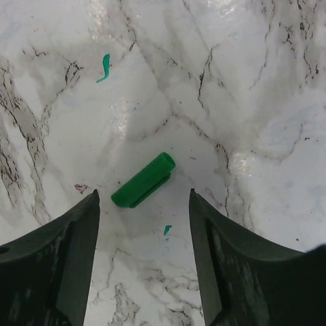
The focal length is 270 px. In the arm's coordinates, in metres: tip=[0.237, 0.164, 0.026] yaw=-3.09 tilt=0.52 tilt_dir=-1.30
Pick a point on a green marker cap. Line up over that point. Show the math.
Green marker cap: pixel (143, 179)
Where the gripper would land: (147, 190)
Offset right in the image ≈ -0.002 m
Offset up in the image ≈ 0.008 m
Image right, in the arm's axes = (cos(yaw), sin(yaw)) = (cos(-3.09), sin(-3.09)) = (-0.999, -0.052)
Image up, in the arm's axes = (-sin(yaw), cos(yaw)) = (0.052, -0.999)
Move = offset right × image right + offset up × image up = -0.002 × (-0.999, -0.052) + 0.008 × (0.052, -0.999) = (0.002, -0.008) m
New position = tip + move = (0.237, 0.164) + (0.002, -0.008) = (0.239, 0.156) m
Length of the move = √(0.002² + (-0.008)²) = 0.008 m
Already lined up (within 0.02 m)? 0.008 < 0.02, so yes
